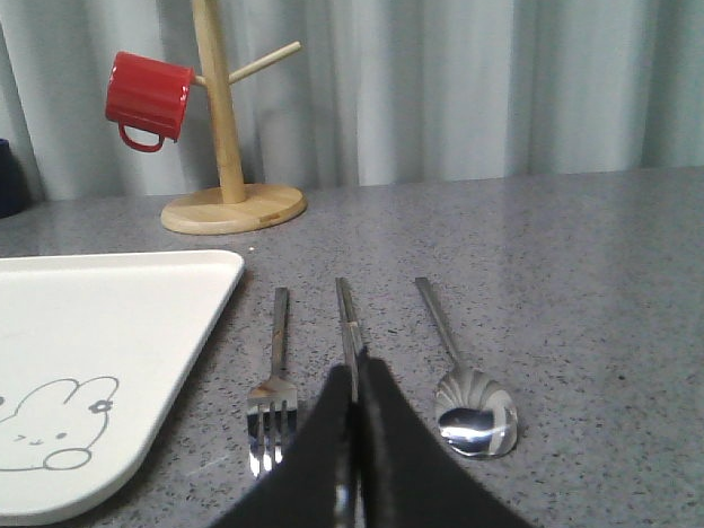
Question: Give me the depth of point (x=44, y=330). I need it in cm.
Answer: 36.4

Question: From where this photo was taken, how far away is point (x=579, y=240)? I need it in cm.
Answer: 45.9

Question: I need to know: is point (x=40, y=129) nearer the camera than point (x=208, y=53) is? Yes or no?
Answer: no

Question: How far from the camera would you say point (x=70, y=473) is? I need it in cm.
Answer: 24.1

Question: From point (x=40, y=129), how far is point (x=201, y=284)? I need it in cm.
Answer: 38.8

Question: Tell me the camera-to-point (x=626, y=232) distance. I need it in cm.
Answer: 46.9

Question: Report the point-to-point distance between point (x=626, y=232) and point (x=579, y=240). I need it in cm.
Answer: 4.5

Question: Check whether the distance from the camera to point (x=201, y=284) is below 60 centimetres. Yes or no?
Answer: yes

